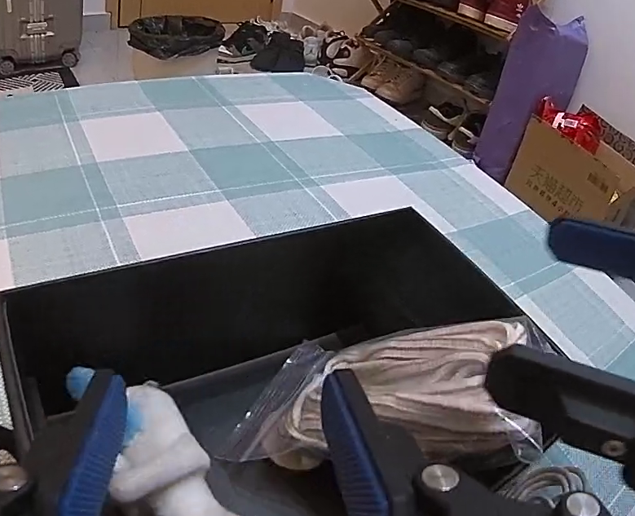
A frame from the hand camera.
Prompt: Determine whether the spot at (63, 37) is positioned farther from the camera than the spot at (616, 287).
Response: Yes.

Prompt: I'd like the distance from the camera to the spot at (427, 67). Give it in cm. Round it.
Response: 154 cm.

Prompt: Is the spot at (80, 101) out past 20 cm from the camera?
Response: Yes.

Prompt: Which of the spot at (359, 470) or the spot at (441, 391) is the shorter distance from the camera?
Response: The spot at (359, 470).

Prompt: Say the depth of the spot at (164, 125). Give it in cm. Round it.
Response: 40 cm.

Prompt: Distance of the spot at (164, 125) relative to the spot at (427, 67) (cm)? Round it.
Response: 135 cm.

